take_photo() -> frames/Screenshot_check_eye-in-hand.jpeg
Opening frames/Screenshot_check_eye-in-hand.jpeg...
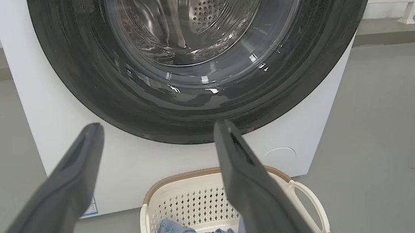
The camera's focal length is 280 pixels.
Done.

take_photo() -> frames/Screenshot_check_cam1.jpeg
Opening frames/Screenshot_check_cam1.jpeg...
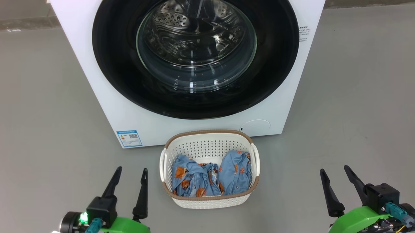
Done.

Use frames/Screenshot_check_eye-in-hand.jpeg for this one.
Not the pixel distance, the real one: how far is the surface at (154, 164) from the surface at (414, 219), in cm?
56.0
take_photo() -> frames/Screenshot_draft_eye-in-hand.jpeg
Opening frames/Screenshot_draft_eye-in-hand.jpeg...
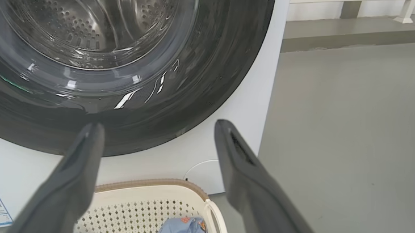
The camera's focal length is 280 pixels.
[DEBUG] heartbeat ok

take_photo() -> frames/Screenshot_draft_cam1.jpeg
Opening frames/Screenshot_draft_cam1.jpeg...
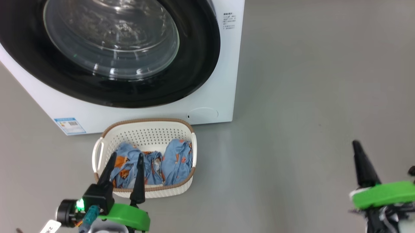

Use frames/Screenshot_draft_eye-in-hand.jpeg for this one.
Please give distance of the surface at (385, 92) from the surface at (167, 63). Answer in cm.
94.2
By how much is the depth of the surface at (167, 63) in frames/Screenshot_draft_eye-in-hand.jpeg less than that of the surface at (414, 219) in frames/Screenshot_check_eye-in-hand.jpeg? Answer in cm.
24.7
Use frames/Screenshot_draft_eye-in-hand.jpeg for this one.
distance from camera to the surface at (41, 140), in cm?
38.2
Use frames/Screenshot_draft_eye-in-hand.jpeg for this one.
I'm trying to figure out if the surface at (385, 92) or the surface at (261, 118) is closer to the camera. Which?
surface at (261, 118)
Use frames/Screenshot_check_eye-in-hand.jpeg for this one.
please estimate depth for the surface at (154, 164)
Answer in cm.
53.4
